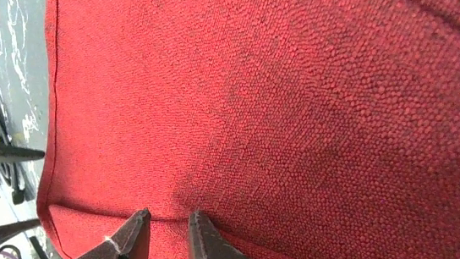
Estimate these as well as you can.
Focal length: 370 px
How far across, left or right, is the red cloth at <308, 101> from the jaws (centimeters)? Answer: 3.9 centimetres to the right
